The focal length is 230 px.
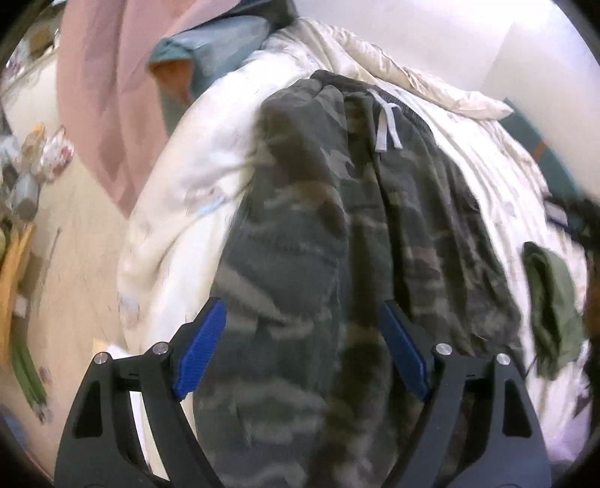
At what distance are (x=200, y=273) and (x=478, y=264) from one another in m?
0.395

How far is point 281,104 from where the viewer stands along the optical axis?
0.262 meters

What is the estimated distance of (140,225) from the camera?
216 mm

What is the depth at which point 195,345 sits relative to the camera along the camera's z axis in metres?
0.075

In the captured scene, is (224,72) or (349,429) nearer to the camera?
(349,429)

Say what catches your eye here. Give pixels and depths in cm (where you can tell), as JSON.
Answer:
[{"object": "olive green garment", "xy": [551, 300]}, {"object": "white duvet", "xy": [195, 176], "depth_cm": 22.8}]

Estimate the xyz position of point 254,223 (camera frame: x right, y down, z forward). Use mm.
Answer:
(-45, -17, 227)

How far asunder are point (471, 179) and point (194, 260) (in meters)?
0.570

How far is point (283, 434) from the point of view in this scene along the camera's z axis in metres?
0.154

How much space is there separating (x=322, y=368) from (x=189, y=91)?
0.325 m

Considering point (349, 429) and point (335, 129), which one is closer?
point (349, 429)

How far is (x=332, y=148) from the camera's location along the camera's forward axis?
0.241m

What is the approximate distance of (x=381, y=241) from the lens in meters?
0.224

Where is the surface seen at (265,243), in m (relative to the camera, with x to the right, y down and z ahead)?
(-0.032, 0.002, 0.217)

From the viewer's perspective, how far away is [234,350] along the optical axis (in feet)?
0.593

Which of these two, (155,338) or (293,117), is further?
(293,117)

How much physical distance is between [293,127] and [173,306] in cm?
23.8

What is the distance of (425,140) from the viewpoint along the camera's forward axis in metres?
0.270
